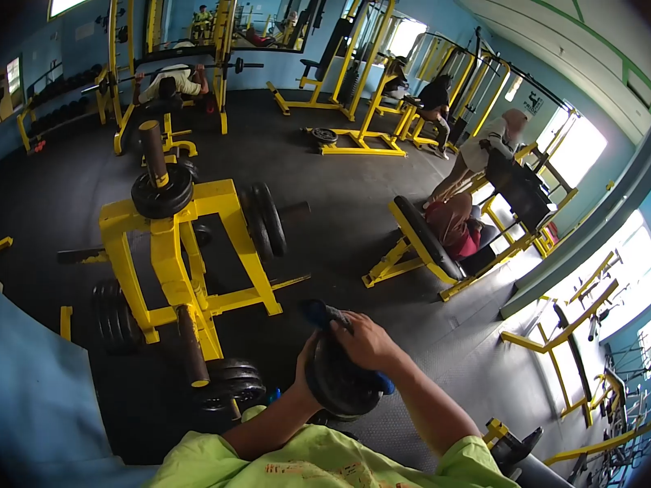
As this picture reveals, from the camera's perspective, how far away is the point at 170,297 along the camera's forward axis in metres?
0.496

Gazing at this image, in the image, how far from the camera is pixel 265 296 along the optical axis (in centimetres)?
111.3

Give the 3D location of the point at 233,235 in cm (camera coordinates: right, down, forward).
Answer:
(-27.3, -2.7, 71.4)

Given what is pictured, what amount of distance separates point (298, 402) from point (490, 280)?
99.19 inches

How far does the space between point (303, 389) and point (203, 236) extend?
1068 mm

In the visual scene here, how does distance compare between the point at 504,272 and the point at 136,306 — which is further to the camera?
the point at 504,272

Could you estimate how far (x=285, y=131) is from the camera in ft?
8.302

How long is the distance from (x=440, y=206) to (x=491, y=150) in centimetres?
101.1

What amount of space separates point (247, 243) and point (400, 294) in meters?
1.336

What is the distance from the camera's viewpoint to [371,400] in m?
0.339

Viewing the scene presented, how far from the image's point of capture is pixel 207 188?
0.568 meters

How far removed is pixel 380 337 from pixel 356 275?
151.0cm

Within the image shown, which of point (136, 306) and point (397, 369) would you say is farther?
point (136, 306)

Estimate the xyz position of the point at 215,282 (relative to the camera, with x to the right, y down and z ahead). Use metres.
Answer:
(-0.720, 0.250, 1.526)

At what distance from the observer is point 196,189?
557 millimetres

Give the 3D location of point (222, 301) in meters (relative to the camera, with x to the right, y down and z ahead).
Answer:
(-0.471, 0.260, 1.054)

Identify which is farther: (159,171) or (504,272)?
(504,272)

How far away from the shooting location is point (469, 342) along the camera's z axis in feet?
5.485

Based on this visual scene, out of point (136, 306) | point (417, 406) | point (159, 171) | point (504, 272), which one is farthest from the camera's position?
point (504, 272)

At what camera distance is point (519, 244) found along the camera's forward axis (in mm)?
1749

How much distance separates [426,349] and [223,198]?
1.618 metres

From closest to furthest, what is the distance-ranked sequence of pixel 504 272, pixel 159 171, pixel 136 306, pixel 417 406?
pixel 417 406 → pixel 159 171 → pixel 136 306 → pixel 504 272

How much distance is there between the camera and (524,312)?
209.9cm
